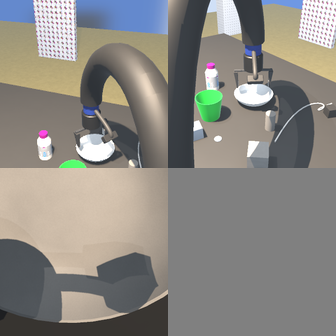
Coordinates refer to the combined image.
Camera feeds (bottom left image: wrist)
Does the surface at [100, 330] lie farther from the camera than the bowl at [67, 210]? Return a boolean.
true
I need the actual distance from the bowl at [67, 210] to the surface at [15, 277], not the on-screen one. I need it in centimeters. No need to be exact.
approx 6 centimeters
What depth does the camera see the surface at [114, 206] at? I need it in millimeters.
Estimated at 134 millimeters.
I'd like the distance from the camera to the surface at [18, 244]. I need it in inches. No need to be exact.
That's 6 inches.
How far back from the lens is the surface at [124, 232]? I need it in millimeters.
146 millimeters, roughly.
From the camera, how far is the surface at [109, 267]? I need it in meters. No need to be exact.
Close to 0.16 meters.
